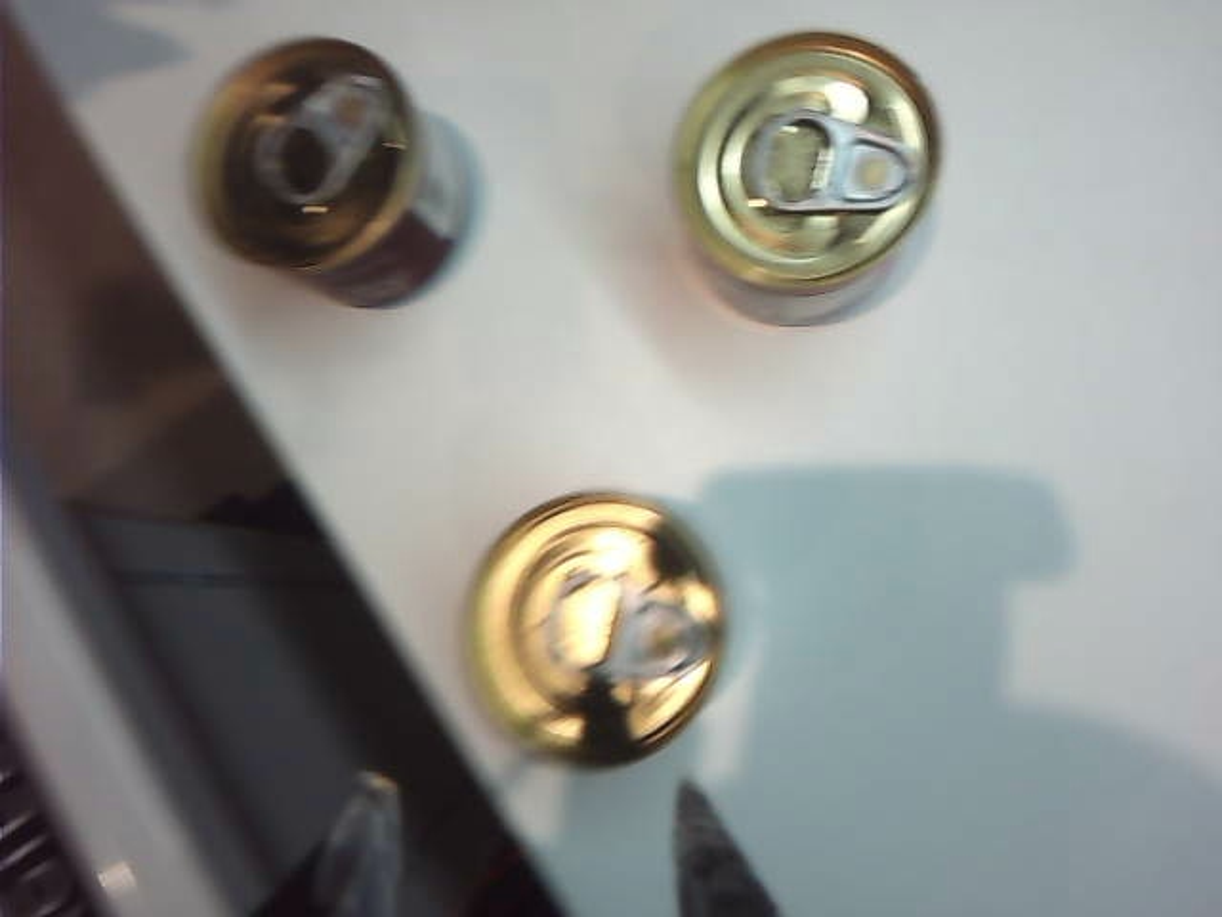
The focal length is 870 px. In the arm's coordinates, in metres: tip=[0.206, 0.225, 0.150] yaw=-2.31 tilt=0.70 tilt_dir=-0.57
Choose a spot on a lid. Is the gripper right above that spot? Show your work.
Lid: at (596, 635)
Going straight down, the gripper lands at: (640, 694)
Error right in the image ≈ -0.009 m
Error up in the image ≈ 0.011 m
Image right, in the arm's axes = (cos(yaw), sin(yaw)) = (cos(-2.31), sin(-2.31)) = (-0.674, -0.739)
Image up, in the arm's axes = (-sin(yaw), cos(yaw)) = (0.739, -0.674)
Move = error right × image right + error up × image up = -0.009 × (-0.674, -0.739) + 0.011 × (0.739, -0.674) = (0.014, -0.001) m
Goal = tip + move = (0.206, 0.225) + (0.014, -0.001) = (0.220, 0.224) m
Length of the move = √(0.014² + (-0.001)²) = 0.014 m
Lined up (within 0.02 m)? 0.014 < 0.02, so yes
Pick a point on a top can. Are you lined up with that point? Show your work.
Top can: at (808, 138)
Going straight down, the gripper lands at: (640, 694)
Error right in the image ≈ 0.035 m
Error up in the image ≈ 0.116 m
Image right, in the arm's axes = (cos(yaw), sin(yaw)) = (cos(-2.31), sin(-2.31)) = (-0.674, -0.739)
Image up, in the arm's axes = (-sin(yaw), cos(yaw)) = (0.739, -0.674)
Move = error right × image right + error up × image up = 0.035 × (-0.674, -0.739) + 0.116 × (0.739, -0.674) = (0.062, -0.104) m
Goal = tip + move = (0.206, 0.225) + (0.062, -0.104) = (0.268, 0.121) m
Length of the move = √(0.062² + (-0.104)²) = 0.121 m
Lined up (within 0.02 m)? 0.121 ≥ 0.02, so no
